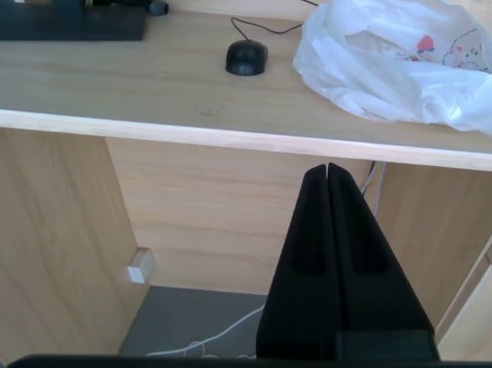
> teleop here, will the black mouse fit between the pads at 10 centimeters open?
yes
> For this image, determine the depth of the bag. Use a full sentence.
The camera is separated from the bag by 30.7 centimeters.
